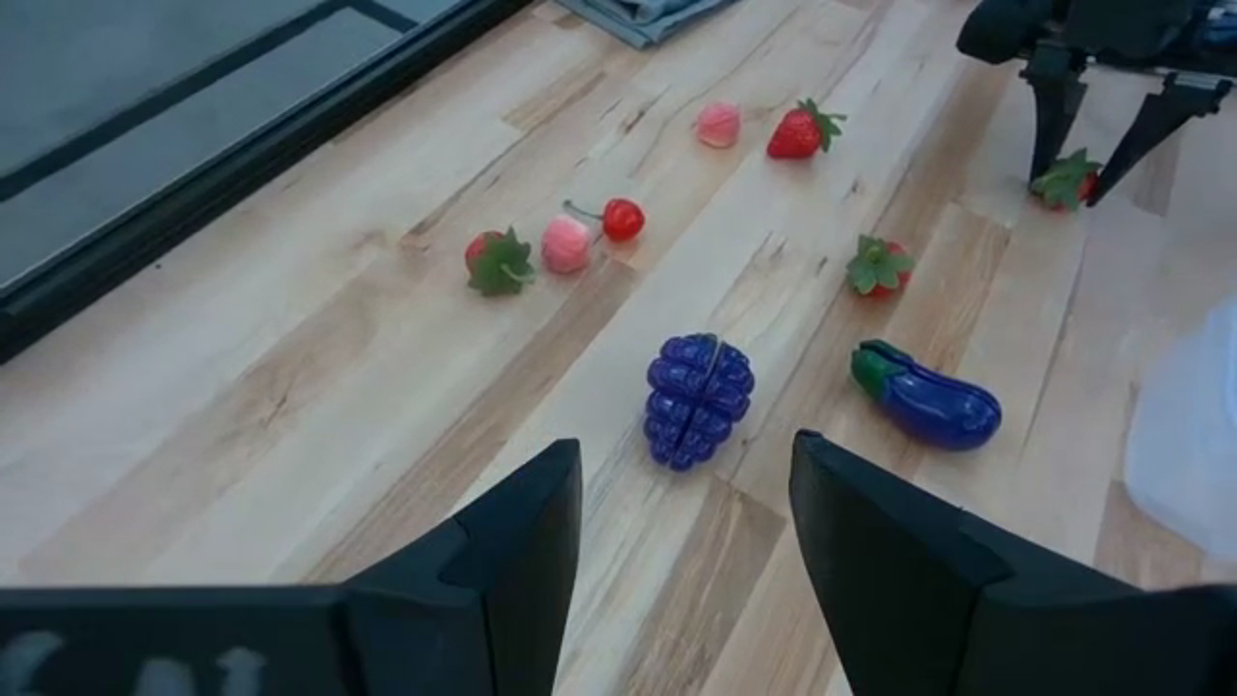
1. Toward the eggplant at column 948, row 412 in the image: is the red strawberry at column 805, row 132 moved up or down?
Down.
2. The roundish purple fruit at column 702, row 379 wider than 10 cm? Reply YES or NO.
NO.
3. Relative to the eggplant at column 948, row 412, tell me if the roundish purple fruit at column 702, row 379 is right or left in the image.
Left.
